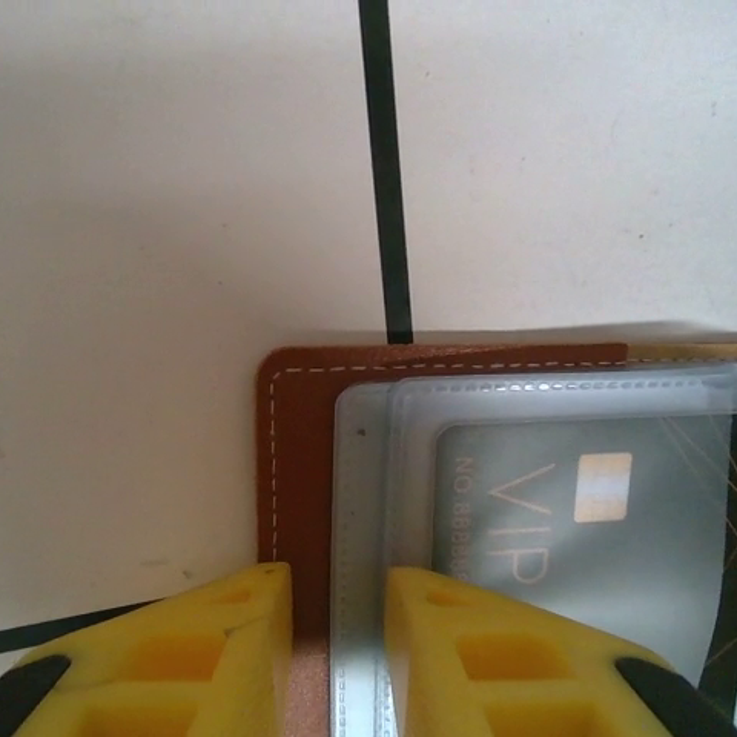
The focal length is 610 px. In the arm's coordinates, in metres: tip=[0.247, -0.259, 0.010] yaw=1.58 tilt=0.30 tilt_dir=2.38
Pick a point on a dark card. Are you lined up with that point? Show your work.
Dark card: pixel (611, 522)
Going straight down, the gripper lands at: (339, 588)
Error right in the picture ≈ 0.044 m
Error up in the picture ≈ 0.008 m
Picture right, in the arm's axes = (cos(yaw), sin(yaw)) = (cos(1.58), sin(1.58)) = (-0.009, 1.000)
Picture up, in the arm's axes = (-sin(yaw), cos(yaw)) = (-1.000, -0.009)
Move = error right · picture right + error up · picture up = 0.044 · (-0.009, 1.000) + 0.008 · (-1.000, -0.009) = (-0.008, 0.044) m
New position = tip + move = (0.247, -0.259) + (-0.008, 0.044) = (0.239, -0.215) m
Length of the move = √((-0.008)² + 0.044²) = 0.045 m
Lined up (within 0.02 m)? 0.045 ≥ 0.02, so no
